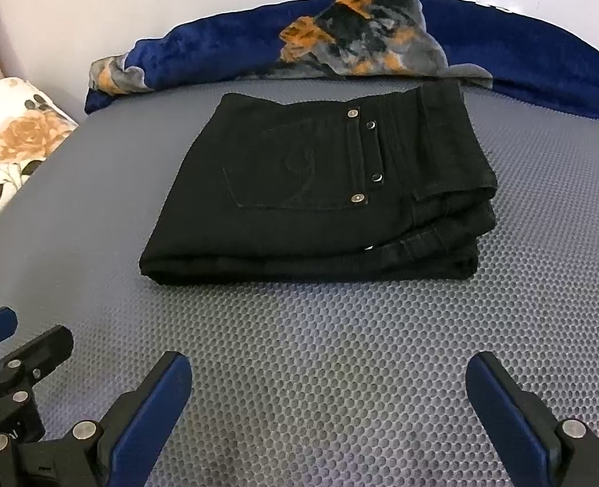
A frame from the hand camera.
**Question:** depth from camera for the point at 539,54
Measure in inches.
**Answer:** 12.9 in.

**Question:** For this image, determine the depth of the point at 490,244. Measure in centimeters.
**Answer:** 24.3 cm.

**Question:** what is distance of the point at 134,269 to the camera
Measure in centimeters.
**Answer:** 28.8 cm.

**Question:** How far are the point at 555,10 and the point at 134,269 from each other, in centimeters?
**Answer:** 63.0 cm.

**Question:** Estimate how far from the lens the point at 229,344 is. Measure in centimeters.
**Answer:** 23.0 cm.

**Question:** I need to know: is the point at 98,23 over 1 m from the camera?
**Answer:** No.

